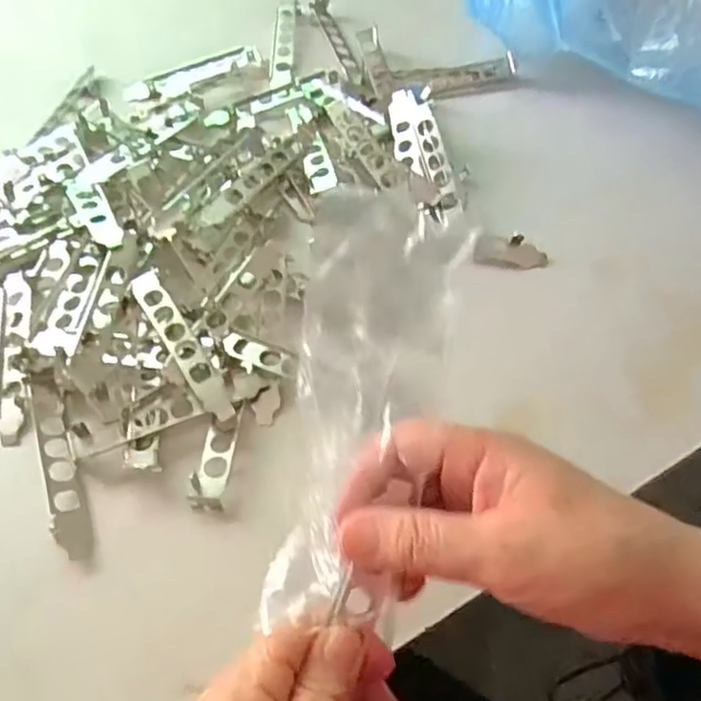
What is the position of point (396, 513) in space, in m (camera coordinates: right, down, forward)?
(0.018, 0.065, 0.258)

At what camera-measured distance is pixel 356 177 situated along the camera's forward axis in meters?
0.48

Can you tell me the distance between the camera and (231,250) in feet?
1.48

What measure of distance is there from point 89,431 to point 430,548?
0.761ft

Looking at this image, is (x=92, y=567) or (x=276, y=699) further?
(x=92, y=567)

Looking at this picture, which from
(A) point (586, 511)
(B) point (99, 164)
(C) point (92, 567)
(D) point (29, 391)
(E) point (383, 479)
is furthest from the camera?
(B) point (99, 164)

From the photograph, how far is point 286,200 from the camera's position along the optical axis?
476 millimetres

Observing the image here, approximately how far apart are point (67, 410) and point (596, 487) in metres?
0.31

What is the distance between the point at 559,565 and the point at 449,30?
545 mm

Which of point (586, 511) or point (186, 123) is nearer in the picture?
point (586, 511)

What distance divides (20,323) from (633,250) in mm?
424

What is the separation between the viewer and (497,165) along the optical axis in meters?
0.50

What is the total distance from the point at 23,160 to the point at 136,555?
31.7cm

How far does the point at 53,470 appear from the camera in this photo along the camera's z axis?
1.240 ft

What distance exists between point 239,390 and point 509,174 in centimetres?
26.5

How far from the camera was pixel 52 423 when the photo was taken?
15.56 inches

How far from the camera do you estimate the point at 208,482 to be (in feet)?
1.23

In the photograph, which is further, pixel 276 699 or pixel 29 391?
pixel 29 391

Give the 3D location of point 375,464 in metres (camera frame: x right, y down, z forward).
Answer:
(0.011, 0.048, 0.276)

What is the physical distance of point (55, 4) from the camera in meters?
0.64

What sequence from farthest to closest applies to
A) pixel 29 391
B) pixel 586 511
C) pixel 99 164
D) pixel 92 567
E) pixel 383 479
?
pixel 99 164, pixel 29 391, pixel 92 567, pixel 383 479, pixel 586 511

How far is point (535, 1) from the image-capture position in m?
0.52

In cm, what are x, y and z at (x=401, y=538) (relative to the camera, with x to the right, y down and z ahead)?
(2.0, 7.2, 25.0)
